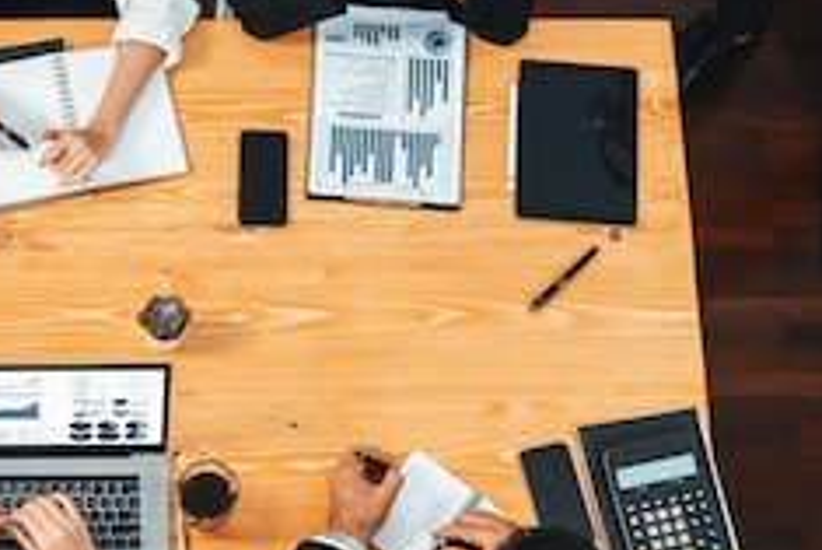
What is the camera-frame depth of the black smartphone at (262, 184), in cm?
281.2
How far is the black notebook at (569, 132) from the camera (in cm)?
285.4
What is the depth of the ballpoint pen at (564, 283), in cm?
275.7
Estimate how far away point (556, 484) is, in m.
2.64
